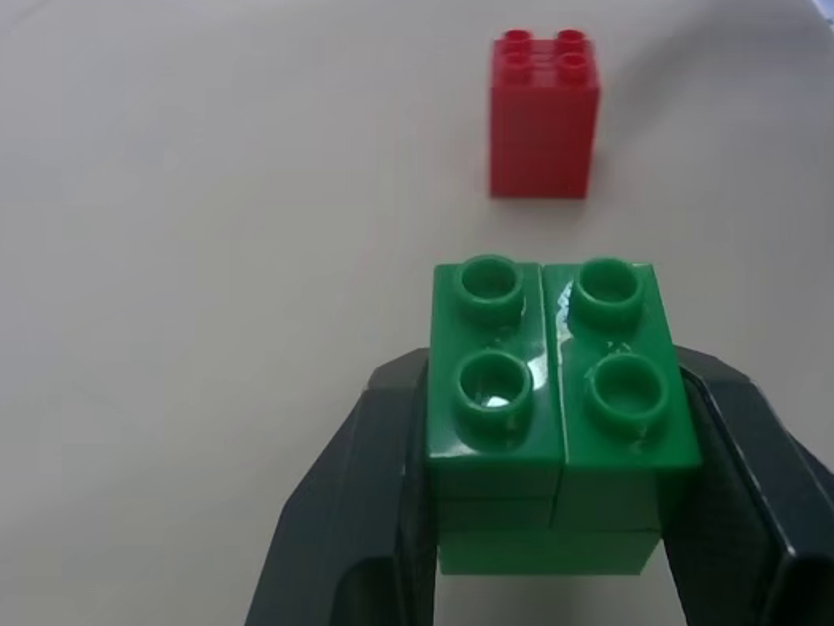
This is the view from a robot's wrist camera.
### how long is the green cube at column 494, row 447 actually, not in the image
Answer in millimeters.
about 32 mm

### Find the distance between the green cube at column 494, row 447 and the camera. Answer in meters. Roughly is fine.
about 0.07 m

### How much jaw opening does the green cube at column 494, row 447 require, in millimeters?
about 15 mm

